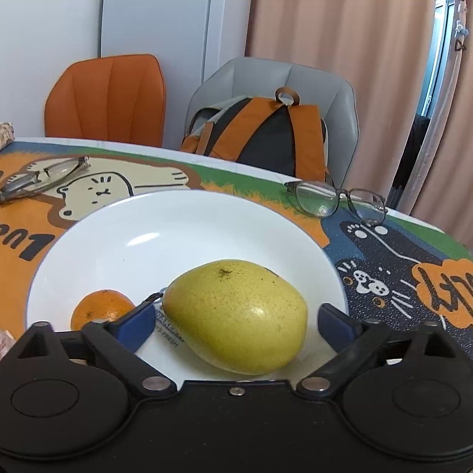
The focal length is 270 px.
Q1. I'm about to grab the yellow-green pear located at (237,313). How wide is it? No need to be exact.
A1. Roughly 73mm.

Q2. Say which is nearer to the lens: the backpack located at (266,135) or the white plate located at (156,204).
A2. The nearer one is the white plate.

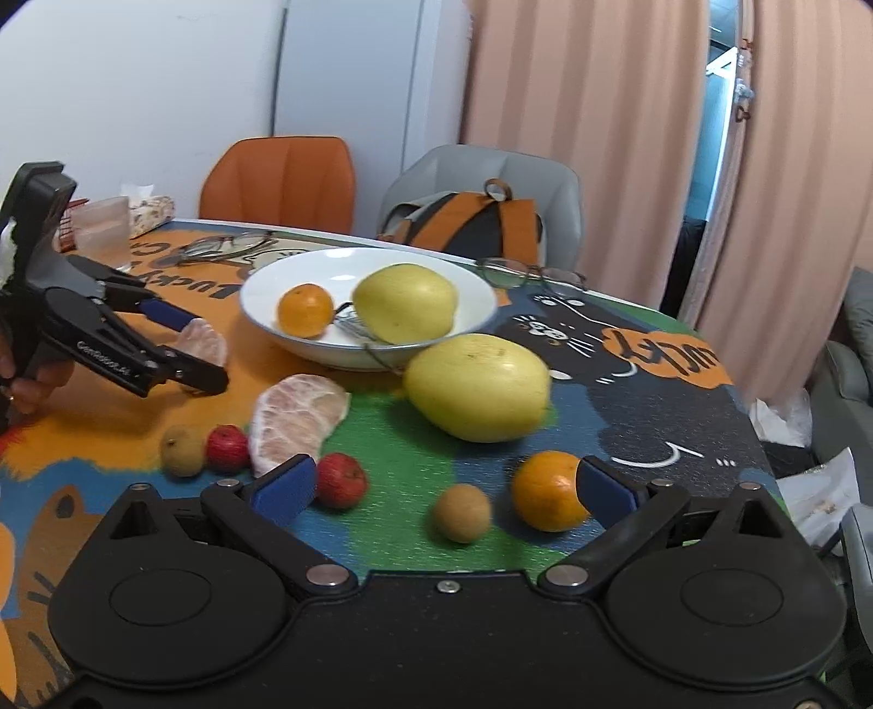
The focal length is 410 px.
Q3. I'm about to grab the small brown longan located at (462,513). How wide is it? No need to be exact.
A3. Roughly 27mm.

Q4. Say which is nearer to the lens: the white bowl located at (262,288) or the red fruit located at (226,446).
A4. The nearer one is the red fruit.

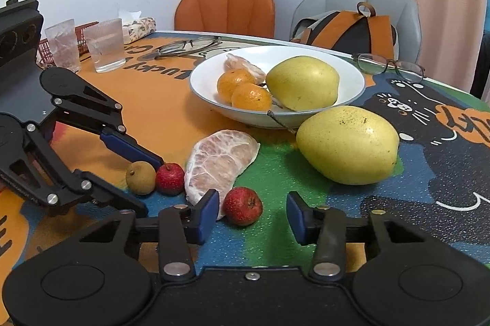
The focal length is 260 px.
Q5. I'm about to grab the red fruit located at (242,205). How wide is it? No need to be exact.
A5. Roughly 25mm.

